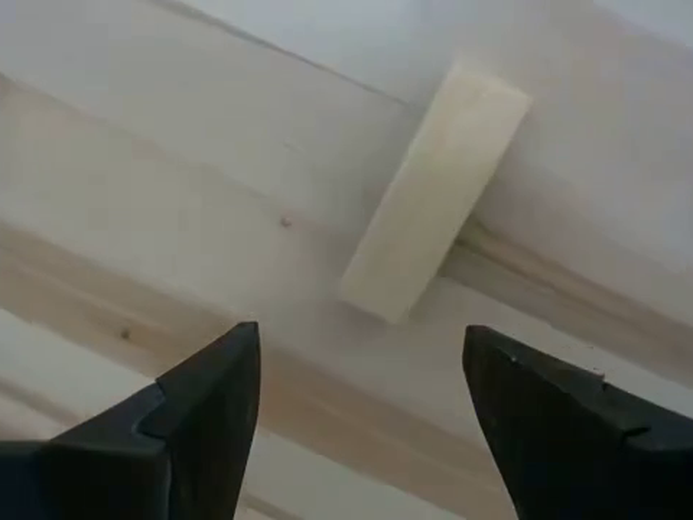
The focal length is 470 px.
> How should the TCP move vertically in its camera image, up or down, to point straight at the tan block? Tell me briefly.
Looks like up.
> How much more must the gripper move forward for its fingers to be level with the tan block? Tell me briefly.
About 5.3 centimetres along the axis.
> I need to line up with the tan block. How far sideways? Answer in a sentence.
It's 2.5 centimetres right.
